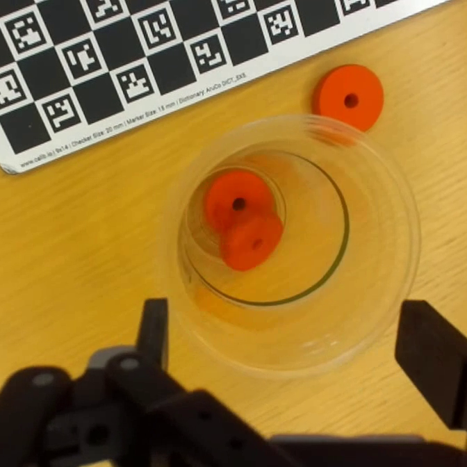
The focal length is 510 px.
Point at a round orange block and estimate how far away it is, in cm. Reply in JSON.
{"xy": [347, 101], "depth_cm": 27.4}
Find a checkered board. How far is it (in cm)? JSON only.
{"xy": [73, 68], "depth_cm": 25.2}
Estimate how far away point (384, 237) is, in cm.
29.7
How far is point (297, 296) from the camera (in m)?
0.30
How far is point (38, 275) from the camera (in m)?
0.28
